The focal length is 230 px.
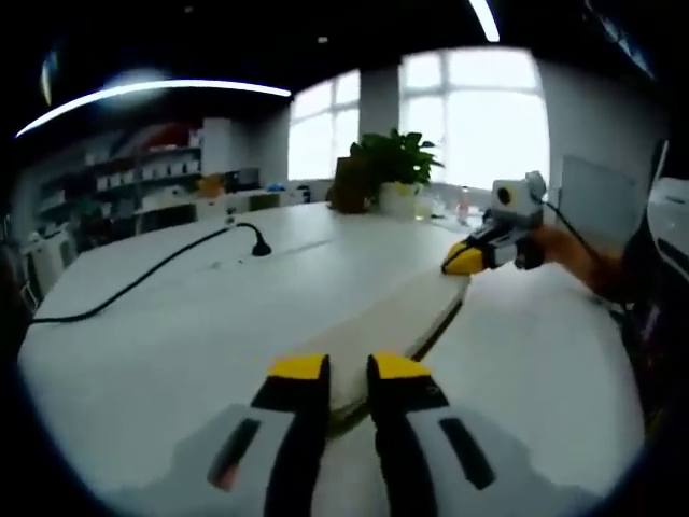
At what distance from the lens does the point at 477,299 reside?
9.82 inches

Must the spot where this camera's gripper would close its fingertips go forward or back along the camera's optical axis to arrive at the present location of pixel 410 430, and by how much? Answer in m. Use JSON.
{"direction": "back", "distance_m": 0.070}

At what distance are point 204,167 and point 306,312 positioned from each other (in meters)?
4.92

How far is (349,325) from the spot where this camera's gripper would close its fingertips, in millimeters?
28

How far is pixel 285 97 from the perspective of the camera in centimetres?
359.0

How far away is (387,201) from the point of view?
2.845 feet

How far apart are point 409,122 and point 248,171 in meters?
2.33

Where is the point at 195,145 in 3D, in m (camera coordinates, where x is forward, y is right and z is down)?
(3.391, -3.186, -2.273)

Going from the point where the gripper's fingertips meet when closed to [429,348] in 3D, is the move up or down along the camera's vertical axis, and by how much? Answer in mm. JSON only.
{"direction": "down", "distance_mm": 26}

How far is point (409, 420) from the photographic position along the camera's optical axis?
6.0cm

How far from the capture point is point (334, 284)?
0.936 feet

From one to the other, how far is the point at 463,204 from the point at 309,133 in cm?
328.1

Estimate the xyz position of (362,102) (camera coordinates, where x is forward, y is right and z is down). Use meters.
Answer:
(2.641, 0.156, -2.165)

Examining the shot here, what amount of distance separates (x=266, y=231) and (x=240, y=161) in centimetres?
480.9

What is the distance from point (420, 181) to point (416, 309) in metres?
0.82

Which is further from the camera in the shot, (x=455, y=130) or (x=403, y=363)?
(x=455, y=130)

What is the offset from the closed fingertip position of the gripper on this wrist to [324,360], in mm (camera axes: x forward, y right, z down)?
(-21, -11, 1)

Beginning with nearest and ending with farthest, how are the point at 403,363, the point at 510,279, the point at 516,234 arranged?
the point at 403,363 → the point at 516,234 → the point at 510,279

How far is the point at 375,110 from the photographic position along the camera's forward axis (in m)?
2.56

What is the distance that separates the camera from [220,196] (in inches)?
92.48

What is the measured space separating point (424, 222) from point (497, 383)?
704 millimetres

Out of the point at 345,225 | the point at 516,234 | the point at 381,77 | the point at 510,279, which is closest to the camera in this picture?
the point at 516,234

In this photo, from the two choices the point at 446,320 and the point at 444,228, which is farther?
the point at 444,228

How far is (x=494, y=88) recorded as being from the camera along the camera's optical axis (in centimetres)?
155.3

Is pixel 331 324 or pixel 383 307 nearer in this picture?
pixel 383 307

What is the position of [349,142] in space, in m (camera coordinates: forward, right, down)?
(3.035, -0.027, -1.685)

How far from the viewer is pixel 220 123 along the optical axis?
3.67 m
